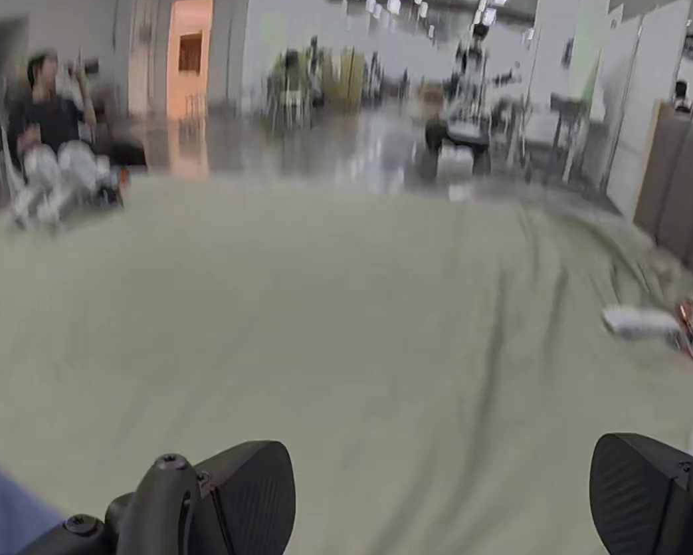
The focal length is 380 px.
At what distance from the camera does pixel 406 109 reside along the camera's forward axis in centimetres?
632.8

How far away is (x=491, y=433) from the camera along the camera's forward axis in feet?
1.100

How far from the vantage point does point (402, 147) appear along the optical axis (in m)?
4.227

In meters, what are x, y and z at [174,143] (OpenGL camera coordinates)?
(-2.341, 1.676, -4.554)

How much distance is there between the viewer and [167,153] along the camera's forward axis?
4.145 meters

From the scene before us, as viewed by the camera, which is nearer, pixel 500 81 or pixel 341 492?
pixel 341 492

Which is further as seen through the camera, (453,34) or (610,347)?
(453,34)

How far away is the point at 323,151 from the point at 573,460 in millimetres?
4010

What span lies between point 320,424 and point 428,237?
0.495 meters

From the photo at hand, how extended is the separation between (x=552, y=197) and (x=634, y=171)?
774 millimetres

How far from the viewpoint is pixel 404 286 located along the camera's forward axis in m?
0.584

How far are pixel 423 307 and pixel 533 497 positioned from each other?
0.310m

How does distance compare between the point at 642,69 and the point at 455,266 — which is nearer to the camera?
the point at 455,266

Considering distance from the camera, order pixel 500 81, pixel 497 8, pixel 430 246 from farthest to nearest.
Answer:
pixel 497 8, pixel 500 81, pixel 430 246

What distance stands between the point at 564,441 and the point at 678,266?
63.1cm

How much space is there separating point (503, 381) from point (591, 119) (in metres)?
3.571

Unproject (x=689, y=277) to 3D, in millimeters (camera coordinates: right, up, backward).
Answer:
(719, -4, -570)

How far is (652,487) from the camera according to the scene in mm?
57

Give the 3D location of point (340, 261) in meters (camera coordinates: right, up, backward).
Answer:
(-0.011, 0.027, -0.657)

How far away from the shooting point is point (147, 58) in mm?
5914

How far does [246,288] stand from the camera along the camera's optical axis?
0.577m

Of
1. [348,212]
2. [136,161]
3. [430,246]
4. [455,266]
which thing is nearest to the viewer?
[455,266]

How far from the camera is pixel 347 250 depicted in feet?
2.280
